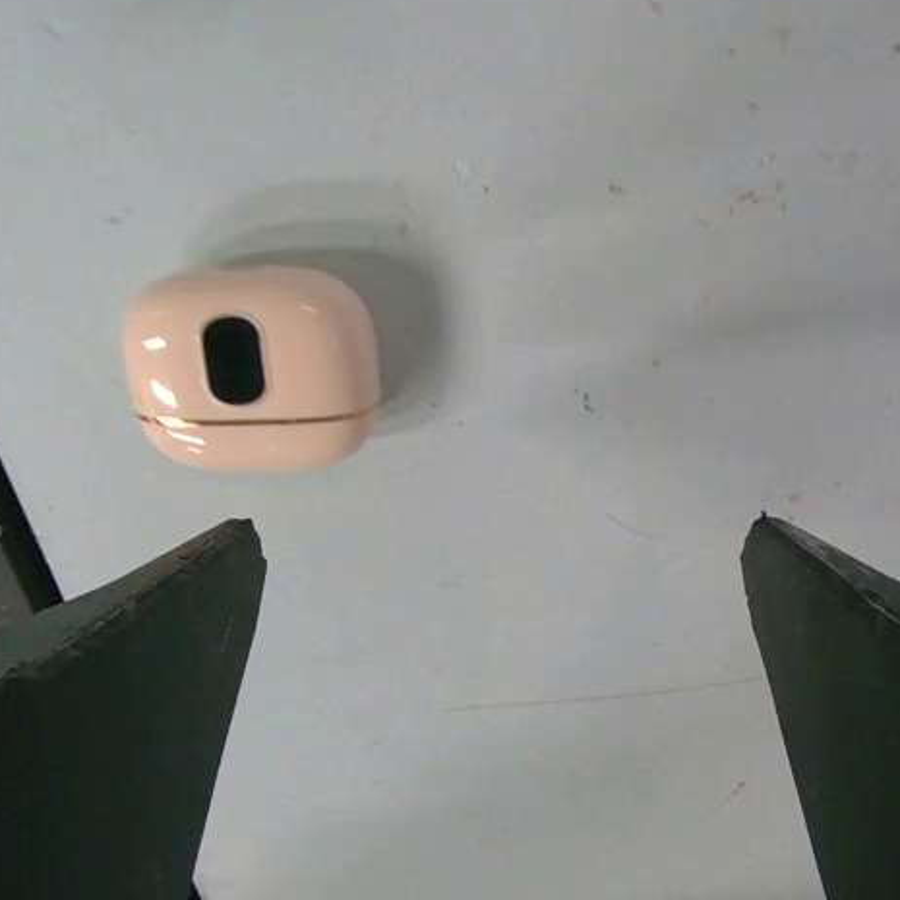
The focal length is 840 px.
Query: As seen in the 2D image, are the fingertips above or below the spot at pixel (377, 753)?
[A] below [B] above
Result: B
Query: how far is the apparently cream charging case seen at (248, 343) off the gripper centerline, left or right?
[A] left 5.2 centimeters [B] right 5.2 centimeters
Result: A
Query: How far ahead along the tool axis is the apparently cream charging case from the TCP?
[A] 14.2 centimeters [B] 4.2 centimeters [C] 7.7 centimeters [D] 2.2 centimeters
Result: B
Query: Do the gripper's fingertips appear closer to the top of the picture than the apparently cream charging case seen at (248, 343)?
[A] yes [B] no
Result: B
